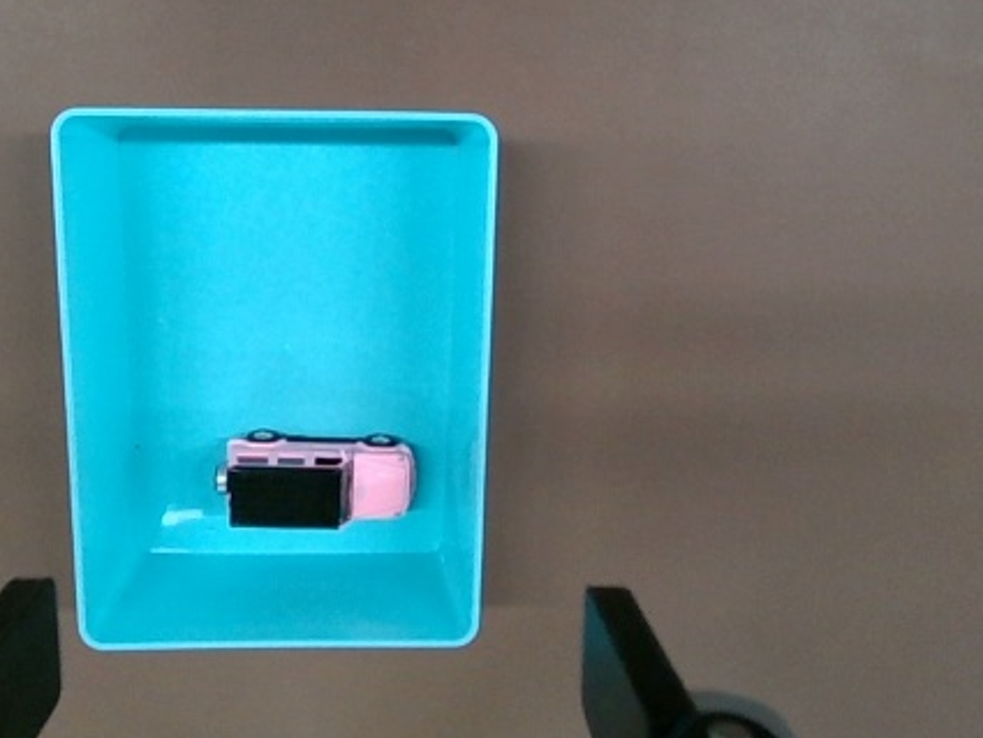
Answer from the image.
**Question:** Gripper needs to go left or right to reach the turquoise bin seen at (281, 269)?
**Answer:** Left

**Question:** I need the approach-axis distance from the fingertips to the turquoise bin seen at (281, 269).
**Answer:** 0.422 metres

